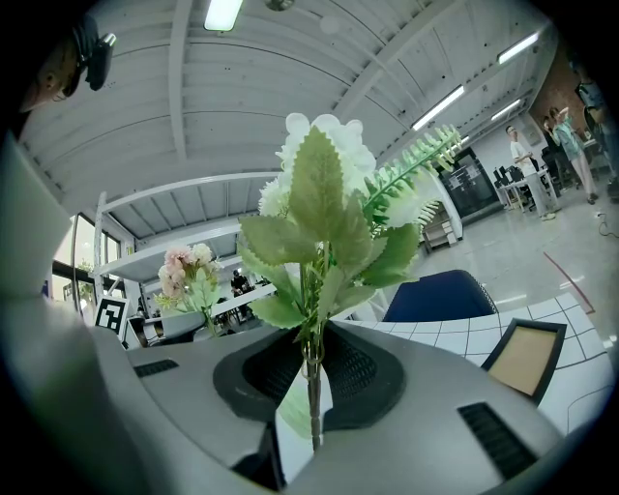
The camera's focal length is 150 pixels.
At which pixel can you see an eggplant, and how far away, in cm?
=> No eggplant visible
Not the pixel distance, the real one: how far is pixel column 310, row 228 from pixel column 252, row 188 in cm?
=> About 131.6 cm
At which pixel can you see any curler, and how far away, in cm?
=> Not in frame
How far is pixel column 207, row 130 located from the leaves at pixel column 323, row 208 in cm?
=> About 217.7 cm
